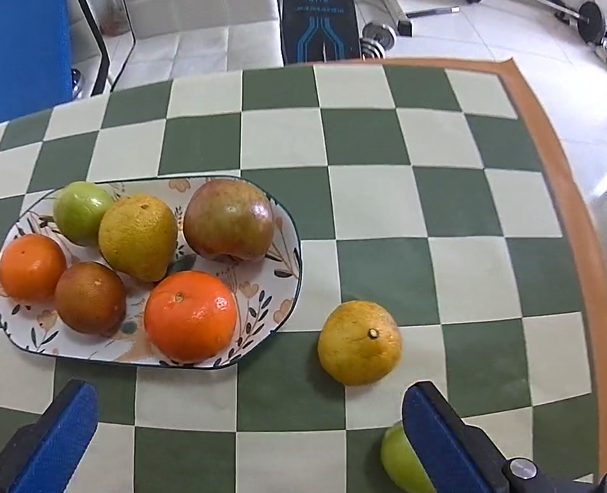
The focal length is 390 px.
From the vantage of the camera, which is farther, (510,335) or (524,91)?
(524,91)

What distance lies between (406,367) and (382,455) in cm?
7.0

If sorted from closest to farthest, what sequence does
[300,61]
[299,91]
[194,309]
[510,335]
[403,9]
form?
[194,309], [510,335], [299,91], [300,61], [403,9]

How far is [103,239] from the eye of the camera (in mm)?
258

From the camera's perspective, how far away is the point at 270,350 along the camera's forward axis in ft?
0.94

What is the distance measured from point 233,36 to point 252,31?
5.1 cm

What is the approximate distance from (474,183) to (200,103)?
28.8cm

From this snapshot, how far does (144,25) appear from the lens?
87.6 centimetres

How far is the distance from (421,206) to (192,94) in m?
0.26

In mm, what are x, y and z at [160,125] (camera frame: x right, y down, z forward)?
(-145, -128, 378)

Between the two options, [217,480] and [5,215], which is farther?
[5,215]

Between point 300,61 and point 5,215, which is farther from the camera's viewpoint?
point 300,61

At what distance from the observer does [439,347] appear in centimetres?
28.8

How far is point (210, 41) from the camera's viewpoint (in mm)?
891

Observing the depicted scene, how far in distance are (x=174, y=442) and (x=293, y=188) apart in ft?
0.76

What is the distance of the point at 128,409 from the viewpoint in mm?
261

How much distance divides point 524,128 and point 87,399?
1.540 ft

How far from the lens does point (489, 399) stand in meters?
0.27

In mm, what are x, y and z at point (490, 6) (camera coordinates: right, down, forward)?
(1131, -1394, 1795)

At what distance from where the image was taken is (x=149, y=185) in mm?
316

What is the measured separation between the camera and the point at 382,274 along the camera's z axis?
12.30 inches

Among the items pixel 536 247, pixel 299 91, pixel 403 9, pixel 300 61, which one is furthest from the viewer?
pixel 403 9

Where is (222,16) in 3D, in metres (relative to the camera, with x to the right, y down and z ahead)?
(-0.189, -0.608, 0.893)
